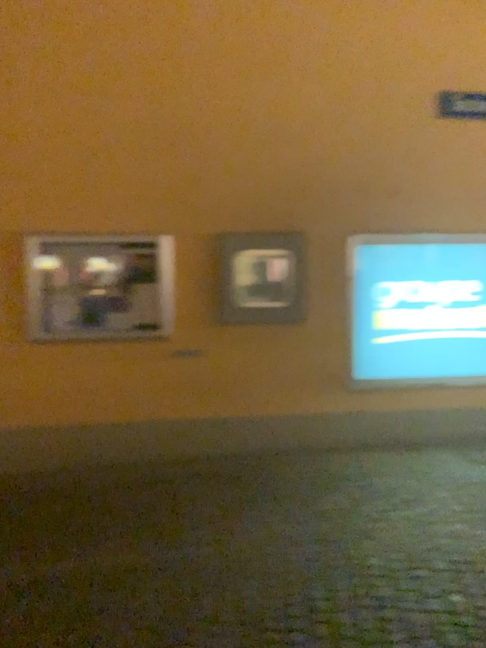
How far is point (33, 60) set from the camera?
4.47 metres

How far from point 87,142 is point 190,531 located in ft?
9.41

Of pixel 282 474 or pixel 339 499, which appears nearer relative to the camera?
pixel 339 499

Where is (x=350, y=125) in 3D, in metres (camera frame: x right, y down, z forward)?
(0.85, -1.57, 4.88)

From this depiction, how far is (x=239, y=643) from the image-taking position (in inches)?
101

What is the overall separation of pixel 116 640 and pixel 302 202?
11.1ft

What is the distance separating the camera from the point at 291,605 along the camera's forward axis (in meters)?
2.81

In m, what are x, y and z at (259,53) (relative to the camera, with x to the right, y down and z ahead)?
(0.13, -2.06, 4.71)

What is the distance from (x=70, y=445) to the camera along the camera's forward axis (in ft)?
15.7

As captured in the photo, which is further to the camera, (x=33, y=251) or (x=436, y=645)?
(x=33, y=251)

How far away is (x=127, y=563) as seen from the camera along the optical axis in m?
3.27

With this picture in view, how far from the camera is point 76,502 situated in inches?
161

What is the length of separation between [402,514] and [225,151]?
2.89 metres

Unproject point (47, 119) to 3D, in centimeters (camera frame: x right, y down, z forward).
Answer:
(-143, -150, 453)

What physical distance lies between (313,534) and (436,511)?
0.83 meters

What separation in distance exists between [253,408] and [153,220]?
66.5 inches

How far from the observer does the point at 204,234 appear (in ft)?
15.7

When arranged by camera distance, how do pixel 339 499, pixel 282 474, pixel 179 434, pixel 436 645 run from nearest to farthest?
1. pixel 436 645
2. pixel 339 499
3. pixel 282 474
4. pixel 179 434

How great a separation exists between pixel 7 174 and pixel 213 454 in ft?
8.60

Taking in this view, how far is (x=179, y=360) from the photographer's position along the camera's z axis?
15.9ft

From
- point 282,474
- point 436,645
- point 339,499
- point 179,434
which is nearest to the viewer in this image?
point 436,645

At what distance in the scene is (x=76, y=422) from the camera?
15.7ft
